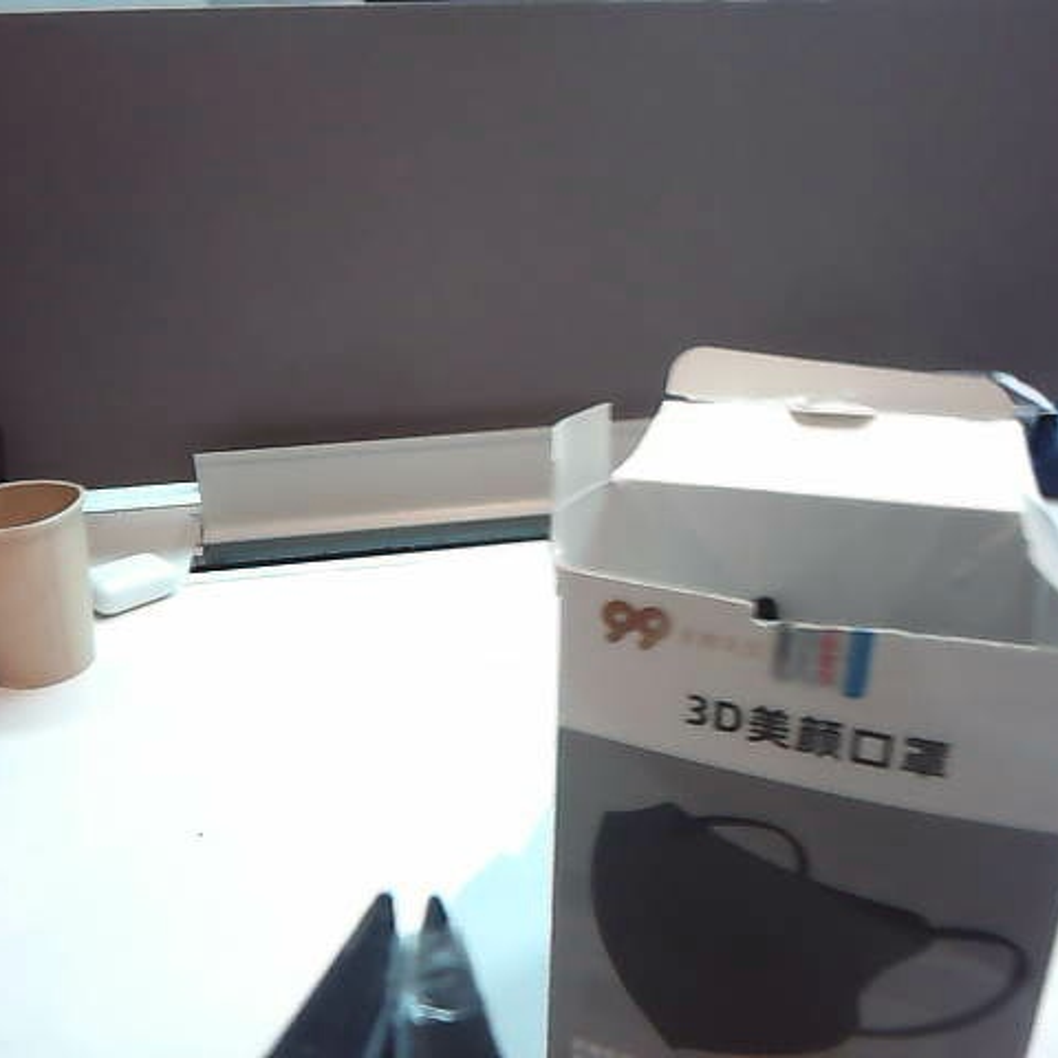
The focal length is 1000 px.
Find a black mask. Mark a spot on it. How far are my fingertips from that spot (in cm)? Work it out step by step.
Where the fingertips would meet: pixel (406, 932), depth ≈ 9.5 cm
Black mask: pixel (717, 935), depth ≈ 24.3 cm
Forward = object depth - fingertip depth = 24.3 - 9.5 = 14.8 cm
Right of the fingertips ≈ 6.1 cm
Down from the fingertips ≈ 6.0 cm
Total distance = sqrt(forward^2 + right^2 + down^2) = sqrt(14.8^2 + 6.1^2 + 6.0^2) = 17.1 cm
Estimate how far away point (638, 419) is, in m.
0.791
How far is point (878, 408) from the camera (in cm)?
35.2
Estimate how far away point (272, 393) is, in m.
0.743
